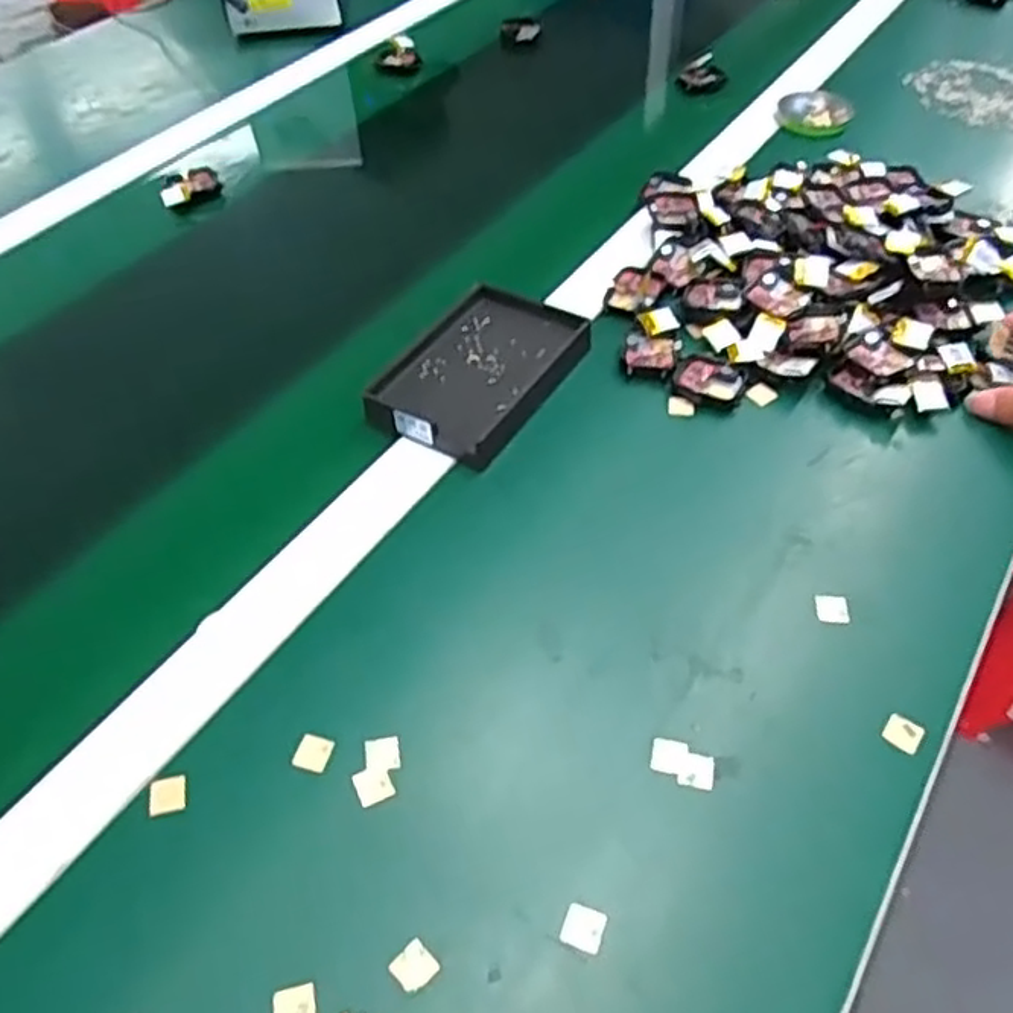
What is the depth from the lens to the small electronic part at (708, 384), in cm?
56.9
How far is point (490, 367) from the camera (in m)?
0.56
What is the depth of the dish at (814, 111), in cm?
80.7
